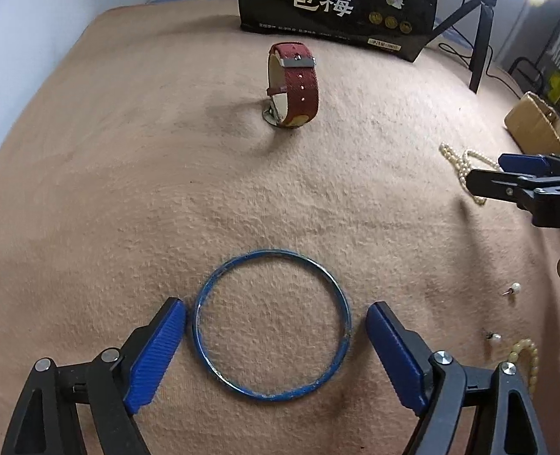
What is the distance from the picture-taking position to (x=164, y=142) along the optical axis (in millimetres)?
148

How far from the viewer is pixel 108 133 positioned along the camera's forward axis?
14.8 cm

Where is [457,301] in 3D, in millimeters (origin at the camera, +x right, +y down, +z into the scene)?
(104, 43, 122)

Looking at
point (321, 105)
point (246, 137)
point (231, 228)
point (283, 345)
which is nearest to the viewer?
point (283, 345)

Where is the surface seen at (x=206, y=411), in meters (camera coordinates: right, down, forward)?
(-0.031, 0.079, 0.089)

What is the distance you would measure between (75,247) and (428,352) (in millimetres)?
172

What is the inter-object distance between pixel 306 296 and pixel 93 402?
96mm

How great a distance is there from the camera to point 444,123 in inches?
7.83

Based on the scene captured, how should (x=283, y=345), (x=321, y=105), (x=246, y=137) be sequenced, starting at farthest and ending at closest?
(x=321, y=105), (x=246, y=137), (x=283, y=345)

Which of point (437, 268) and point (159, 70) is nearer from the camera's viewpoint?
point (437, 268)

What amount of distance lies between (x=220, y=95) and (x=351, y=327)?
0.18 meters

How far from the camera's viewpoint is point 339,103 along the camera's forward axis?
185 millimetres

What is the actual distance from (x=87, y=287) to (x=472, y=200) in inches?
10.06

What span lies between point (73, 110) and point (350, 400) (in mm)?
286

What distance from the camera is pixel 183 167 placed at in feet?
0.46

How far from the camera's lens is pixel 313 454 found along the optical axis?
8.3cm

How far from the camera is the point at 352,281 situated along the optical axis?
0.12 meters

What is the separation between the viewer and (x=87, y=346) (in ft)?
0.30

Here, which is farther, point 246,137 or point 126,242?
point 246,137

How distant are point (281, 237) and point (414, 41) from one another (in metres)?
0.31

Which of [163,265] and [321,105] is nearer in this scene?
[163,265]

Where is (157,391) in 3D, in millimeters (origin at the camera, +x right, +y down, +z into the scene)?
(-54, 72, 89)

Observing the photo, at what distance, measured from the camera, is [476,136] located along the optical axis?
0.664 ft
